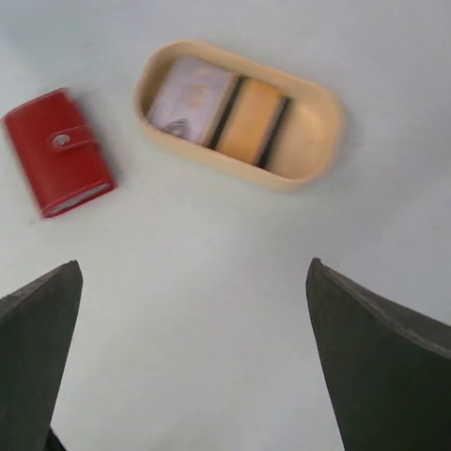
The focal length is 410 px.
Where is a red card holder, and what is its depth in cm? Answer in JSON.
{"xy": [54, 140], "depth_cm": 36.8}
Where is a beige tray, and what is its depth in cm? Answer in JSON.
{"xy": [308, 138], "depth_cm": 40.6}
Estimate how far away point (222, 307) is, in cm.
37.4
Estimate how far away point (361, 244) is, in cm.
39.1
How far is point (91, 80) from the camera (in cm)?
41.8
